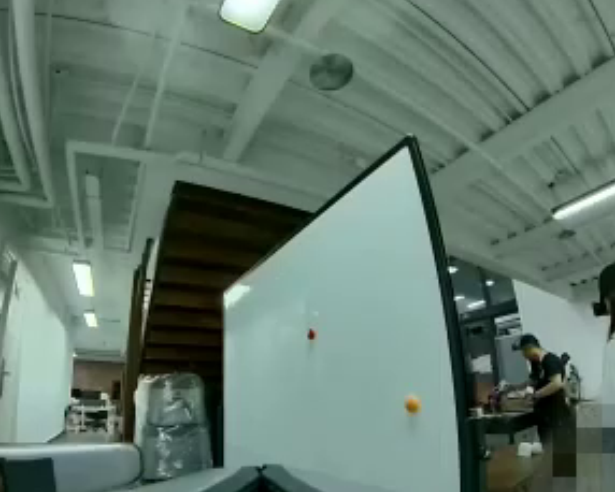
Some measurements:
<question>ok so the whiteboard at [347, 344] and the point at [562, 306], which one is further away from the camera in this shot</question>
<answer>the point at [562, 306]</answer>
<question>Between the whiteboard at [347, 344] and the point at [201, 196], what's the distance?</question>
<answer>2.1 m</answer>
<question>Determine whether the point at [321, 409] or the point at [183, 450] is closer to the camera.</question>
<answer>the point at [321, 409]</answer>
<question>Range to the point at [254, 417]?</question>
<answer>1.1 m</answer>
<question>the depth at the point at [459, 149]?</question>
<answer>2.5 m</answer>
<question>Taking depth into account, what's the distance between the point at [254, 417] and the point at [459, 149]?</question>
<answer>2.4 m</answer>
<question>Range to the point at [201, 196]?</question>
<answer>2.5 m</answer>
